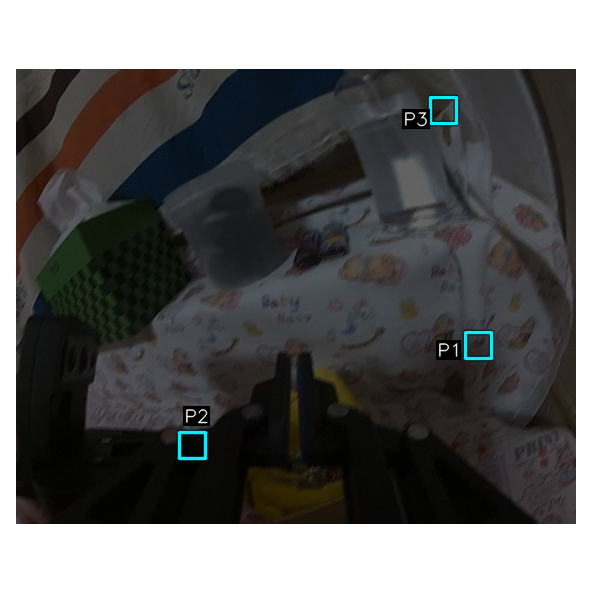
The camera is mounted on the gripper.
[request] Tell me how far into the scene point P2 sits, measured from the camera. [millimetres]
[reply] 65
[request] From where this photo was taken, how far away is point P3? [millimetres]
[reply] 148
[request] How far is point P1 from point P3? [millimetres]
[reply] 195
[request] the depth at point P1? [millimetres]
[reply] 164
